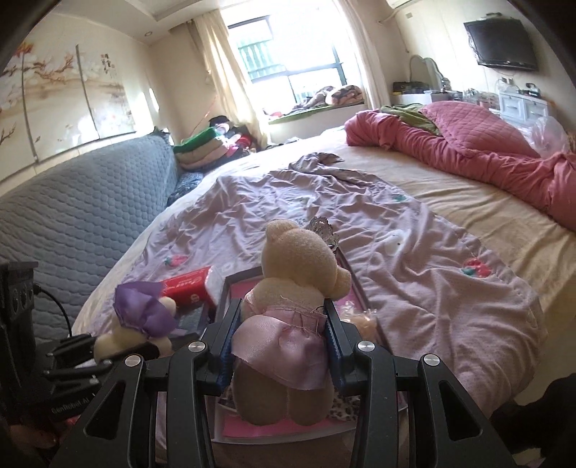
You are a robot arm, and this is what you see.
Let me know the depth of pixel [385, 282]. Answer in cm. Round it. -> 31
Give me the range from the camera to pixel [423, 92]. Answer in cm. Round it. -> 201
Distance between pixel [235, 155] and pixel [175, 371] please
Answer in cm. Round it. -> 206
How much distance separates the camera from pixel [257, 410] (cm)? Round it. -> 7
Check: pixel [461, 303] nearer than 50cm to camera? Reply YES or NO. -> YES
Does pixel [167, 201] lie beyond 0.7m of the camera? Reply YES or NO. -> YES
